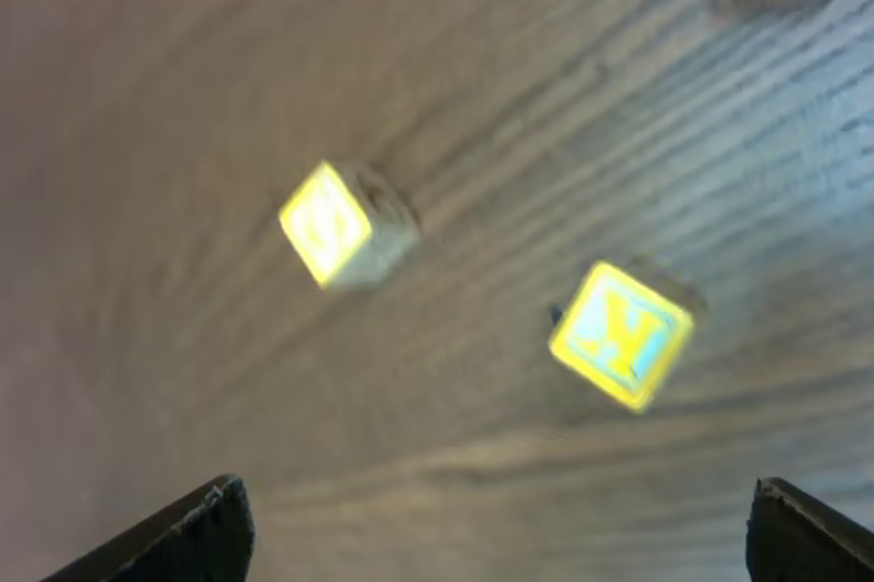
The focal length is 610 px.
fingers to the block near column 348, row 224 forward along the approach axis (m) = 0.124
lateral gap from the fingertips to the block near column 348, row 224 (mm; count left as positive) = 51
